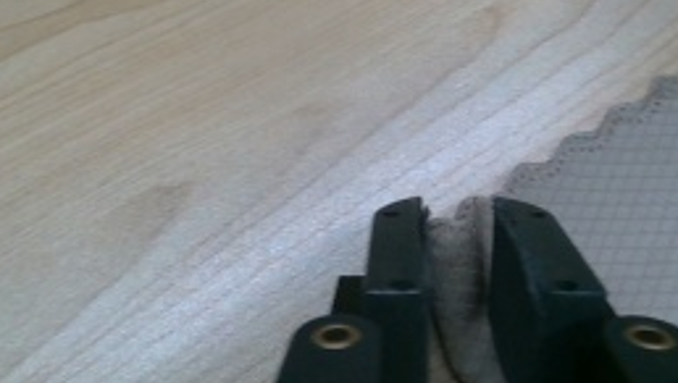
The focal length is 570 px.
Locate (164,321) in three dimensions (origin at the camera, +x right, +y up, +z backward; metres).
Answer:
(-0.033, -0.025, -0.112)

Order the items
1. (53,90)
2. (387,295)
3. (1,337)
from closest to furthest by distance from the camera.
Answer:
(387,295), (1,337), (53,90)

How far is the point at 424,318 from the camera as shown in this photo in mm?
72

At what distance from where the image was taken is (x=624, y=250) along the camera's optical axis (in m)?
0.093

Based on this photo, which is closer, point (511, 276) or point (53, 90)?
point (511, 276)

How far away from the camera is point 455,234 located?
0.317 feet

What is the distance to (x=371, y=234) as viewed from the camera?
0.087m

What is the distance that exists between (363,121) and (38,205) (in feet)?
0.228

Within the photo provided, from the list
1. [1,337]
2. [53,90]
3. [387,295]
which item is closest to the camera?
[387,295]

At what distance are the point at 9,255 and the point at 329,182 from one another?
6.5 centimetres

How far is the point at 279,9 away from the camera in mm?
139

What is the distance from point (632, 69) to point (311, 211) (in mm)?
81

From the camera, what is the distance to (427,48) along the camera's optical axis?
0.434 feet

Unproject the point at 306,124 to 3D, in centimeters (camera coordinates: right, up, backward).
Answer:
(-0.7, 1.4, -12.6)

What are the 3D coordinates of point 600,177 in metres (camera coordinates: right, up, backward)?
(0.048, 0.003, -0.100)

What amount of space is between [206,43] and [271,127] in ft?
0.091

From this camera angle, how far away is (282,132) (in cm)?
12.6

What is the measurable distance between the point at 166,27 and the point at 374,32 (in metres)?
0.049

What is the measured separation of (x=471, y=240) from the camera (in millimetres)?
96

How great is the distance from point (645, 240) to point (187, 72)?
0.102 meters

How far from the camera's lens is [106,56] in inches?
5.40

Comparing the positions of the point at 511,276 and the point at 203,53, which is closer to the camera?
the point at 511,276
